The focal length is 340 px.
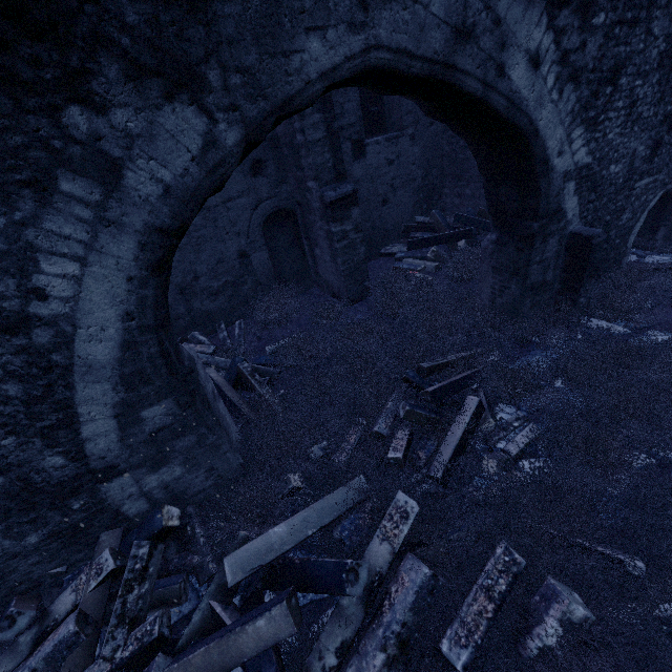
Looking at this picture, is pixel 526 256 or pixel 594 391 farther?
pixel 526 256

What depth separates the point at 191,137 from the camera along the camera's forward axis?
2.21 meters

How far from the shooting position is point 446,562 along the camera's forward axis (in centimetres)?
272

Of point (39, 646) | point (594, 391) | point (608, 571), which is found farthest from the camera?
point (594, 391)

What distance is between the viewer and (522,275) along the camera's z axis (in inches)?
182

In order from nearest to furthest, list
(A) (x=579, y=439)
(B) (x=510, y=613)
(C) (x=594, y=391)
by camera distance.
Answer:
1. (B) (x=510, y=613)
2. (A) (x=579, y=439)
3. (C) (x=594, y=391)

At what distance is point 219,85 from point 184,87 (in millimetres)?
220

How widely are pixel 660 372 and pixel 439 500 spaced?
9.30 ft

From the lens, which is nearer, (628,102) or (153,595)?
(153,595)

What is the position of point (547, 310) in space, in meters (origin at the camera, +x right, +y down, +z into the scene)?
(3.25, -0.39, 5.16)

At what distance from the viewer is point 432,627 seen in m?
2.47

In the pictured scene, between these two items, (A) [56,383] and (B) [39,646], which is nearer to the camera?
(A) [56,383]

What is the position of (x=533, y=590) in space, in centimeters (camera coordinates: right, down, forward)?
(146, 188, 248)

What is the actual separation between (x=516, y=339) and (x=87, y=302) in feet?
17.3

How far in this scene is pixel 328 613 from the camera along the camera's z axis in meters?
2.75

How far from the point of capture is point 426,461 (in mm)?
3512

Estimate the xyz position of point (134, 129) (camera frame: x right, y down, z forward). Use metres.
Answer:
(-1.23, -1.26, 2.05)

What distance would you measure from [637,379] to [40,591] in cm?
649

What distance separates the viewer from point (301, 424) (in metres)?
4.09

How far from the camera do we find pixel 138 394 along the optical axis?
2803mm

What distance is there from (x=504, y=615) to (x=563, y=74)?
4790mm

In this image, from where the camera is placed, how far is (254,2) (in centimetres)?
205

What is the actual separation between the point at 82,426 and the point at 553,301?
235 inches
